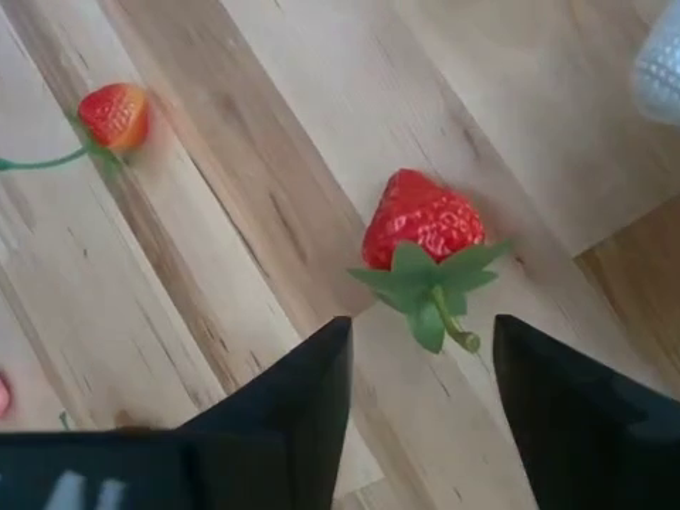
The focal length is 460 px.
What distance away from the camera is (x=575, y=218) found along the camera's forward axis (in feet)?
0.370

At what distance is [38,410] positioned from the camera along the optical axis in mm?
246

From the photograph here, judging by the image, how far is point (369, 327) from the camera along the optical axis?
0.147 m

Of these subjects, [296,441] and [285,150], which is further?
[285,150]

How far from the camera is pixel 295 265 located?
15.7 centimetres

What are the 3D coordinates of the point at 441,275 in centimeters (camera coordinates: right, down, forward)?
(2.3, 0.5, 10.3)

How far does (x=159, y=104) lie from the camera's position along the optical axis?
0.177 metres

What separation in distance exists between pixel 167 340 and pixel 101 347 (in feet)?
0.141

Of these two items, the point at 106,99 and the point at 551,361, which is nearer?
the point at 551,361

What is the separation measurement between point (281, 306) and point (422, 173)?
0.068m

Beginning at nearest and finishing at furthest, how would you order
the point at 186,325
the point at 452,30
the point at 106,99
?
1. the point at 452,30
2. the point at 106,99
3. the point at 186,325

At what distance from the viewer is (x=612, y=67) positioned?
0.342 ft

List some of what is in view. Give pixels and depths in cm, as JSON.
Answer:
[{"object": "strawberry", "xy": [422, 218], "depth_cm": 10.3}]

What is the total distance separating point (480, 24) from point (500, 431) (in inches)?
4.49

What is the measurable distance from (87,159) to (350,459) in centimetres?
16.0

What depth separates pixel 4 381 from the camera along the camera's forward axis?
0.842ft

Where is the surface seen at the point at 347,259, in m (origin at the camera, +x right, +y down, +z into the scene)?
(0.003, 0.002, 0.147)

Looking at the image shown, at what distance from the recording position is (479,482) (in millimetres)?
136
